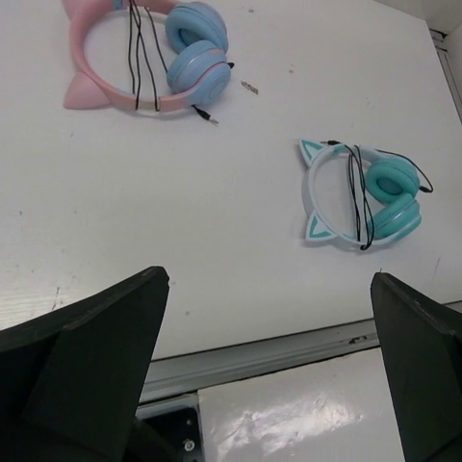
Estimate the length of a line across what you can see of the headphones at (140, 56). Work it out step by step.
Physical span ≈ 18.4 cm
Edges: (72, 56), (225, 56)
Span in pixels = 225 − 72 = 153 px
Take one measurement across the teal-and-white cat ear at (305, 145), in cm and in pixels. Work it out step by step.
Physical span ≈ 3.7 cm
Edges: (299, 140), (316, 155)
Span in pixels = √((316 − 299)² + (155 − 140)²) = 23 px
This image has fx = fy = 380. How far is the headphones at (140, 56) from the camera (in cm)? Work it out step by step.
Depth = focal length × physical span ÷ span in pixels = 380 × 18.4 ÷ 153 = 45.7 cm
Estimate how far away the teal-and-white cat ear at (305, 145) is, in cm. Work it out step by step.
Depth = focal length × physical span ÷ span in pixels = 380 × 3.7 ÷ 23 = 61.1 cm
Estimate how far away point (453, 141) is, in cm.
84.0
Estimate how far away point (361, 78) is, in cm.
74.6
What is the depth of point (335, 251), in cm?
58.1
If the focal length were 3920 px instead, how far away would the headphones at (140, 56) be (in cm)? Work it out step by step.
Depth = focal length × physical span ÷ span in pixels = 3920 × 18.4 ÷ 153 = 471.4 cm
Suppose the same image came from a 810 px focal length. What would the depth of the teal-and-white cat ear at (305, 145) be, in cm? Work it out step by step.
Depth = focal length × physical span ÷ span in pixels = 810 × 3.7 ÷ 23 = 130.3 cm
